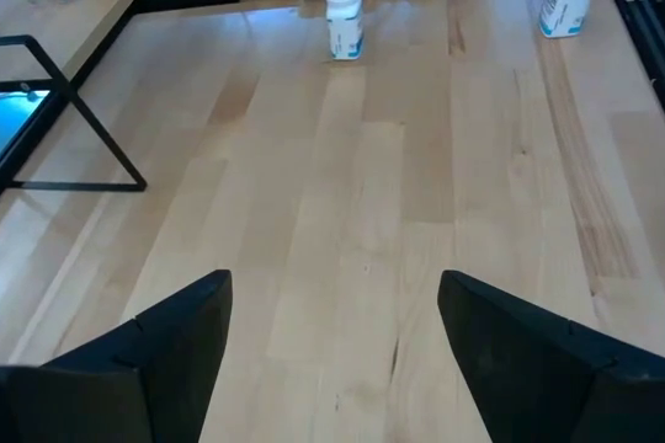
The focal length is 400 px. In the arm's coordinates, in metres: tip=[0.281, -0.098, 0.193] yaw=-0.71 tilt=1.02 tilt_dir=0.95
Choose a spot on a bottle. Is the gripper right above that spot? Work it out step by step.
Bottle: at (341, 22)
Where the gripper would land: (355, 438)
Gap right in the image ~ 0.023 m (as if seen from straight overhead; perspective puts the point's pixel left of the landing spot)
Gap up in the image ~ 0.424 m
Image right, in the arm's axes = (cos(yaw), sin(yaw)) = (cos(-0.71), sin(-0.71)) = (0.758, -0.652)
Image up, in the arm's axes = (-sin(yaw), cos(yaw)) = (0.652, 0.758)
Move = gap right * image right + gap up * image up = 0.023 * (0.758, -0.652) + 0.424 * (0.652, 0.758) = (0.294, 0.306) m
Goal = tip + move = (0.281, -0.098) + (0.294, 0.306) = (0.575, 0.208) m
Length of the move = sqrt(0.294**2 + 0.306**2) = 0.424 m
Lined up (within 0.02 m)? 0.424 >= 0.02, so no
